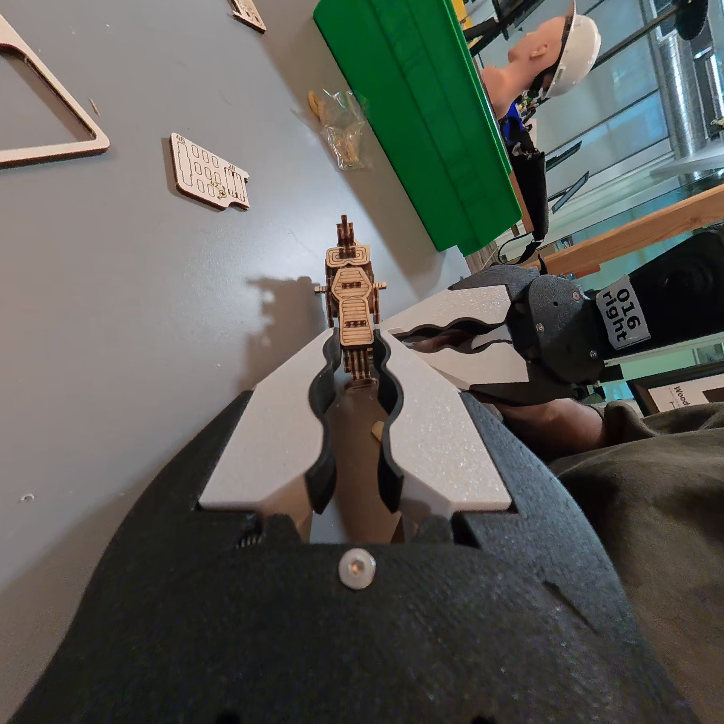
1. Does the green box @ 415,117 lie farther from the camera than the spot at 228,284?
yes
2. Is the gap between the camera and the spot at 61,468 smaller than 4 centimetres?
no
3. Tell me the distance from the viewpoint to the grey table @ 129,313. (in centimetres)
10.3 centimetres
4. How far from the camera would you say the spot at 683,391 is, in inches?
21.9 inches
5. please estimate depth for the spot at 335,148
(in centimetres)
24.6 centimetres
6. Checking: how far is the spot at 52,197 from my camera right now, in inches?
3.7 inches
